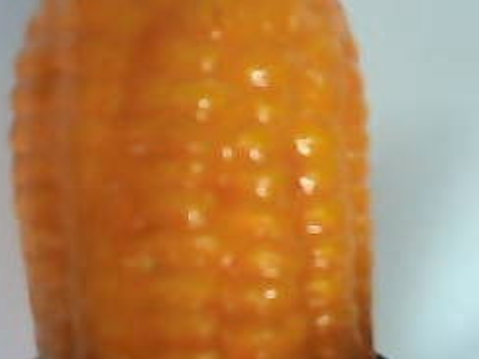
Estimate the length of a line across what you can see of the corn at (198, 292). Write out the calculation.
True size ≈ 4.4 cm
Edges: (30, 299), (370, 286)
Size in pixels = √((370 − 30)² + (299 − 286)²) = 340 px
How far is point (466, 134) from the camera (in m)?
0.171
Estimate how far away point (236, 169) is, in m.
0.103
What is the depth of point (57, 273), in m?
0.109
